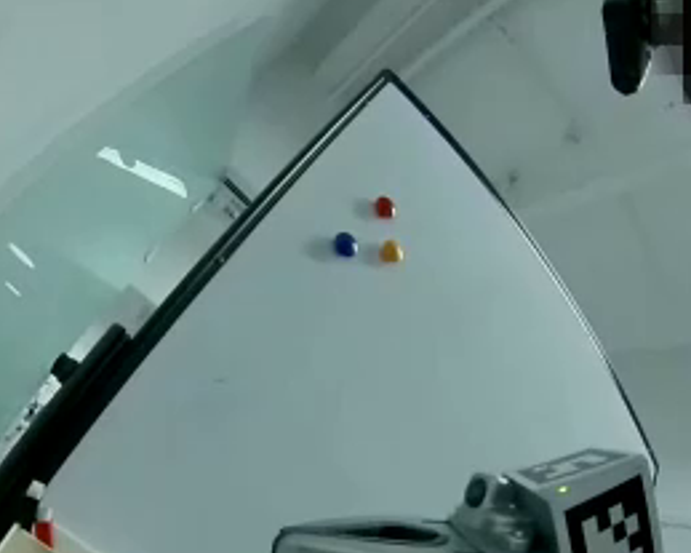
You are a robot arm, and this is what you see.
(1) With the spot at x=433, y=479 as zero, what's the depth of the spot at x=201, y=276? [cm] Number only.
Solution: -7.7
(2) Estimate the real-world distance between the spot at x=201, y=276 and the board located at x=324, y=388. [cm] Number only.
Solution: 16.7
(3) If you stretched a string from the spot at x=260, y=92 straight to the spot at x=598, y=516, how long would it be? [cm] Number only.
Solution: 263.1
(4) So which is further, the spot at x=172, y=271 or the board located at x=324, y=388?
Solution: spot at x=172, y=271
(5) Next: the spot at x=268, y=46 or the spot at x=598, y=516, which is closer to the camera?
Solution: spot at x=598, y=516
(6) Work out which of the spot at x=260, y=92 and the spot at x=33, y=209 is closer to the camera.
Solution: spot at x=33, y=209
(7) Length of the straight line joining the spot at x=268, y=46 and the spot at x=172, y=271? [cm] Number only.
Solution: 130.7
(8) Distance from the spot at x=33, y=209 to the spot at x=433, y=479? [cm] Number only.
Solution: 104.1
